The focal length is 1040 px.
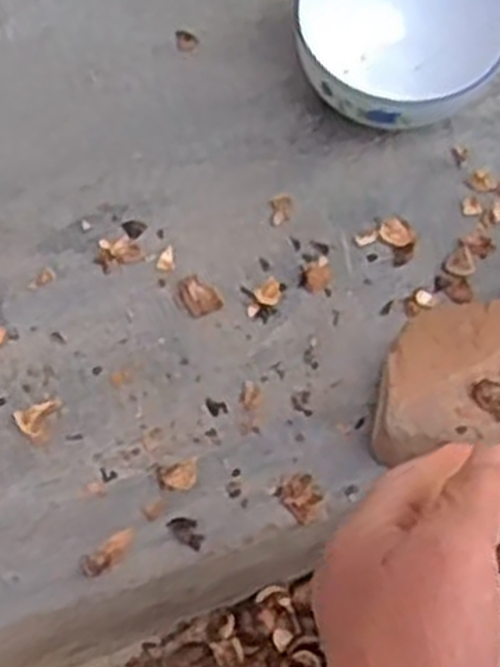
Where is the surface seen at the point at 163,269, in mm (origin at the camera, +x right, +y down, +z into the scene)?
(-58, -43, 696)

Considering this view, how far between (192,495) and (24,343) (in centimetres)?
15.0

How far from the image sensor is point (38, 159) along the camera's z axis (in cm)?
73.1

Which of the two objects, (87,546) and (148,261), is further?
(148,261)

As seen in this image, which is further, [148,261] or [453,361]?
[148,261]

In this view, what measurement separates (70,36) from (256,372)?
0.300 metres

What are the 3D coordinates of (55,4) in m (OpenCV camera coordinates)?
(-0.147, -0.246, 0.788)

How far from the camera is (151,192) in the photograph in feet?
2.357

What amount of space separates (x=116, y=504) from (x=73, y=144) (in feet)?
0.869

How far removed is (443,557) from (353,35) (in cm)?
52.1

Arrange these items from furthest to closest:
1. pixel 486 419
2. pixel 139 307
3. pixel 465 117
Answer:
pixel 465 117 > pixel 139 307 > pixel 486 419

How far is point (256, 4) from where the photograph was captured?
0.793m

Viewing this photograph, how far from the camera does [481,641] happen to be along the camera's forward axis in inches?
11.54

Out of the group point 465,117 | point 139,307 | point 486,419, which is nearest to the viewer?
point 486,419

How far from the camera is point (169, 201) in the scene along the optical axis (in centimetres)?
71.7

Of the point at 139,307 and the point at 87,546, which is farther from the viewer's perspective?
the point at 139,307

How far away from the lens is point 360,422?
665 mm

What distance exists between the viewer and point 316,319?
0.688 metres

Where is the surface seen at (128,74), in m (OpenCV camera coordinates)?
(-0.089, -0.188, 0.763)

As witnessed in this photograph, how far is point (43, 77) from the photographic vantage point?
761mm

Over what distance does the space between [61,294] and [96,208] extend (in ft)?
0.222

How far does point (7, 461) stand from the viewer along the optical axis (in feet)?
2.093

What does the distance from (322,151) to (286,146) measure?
2.6cm
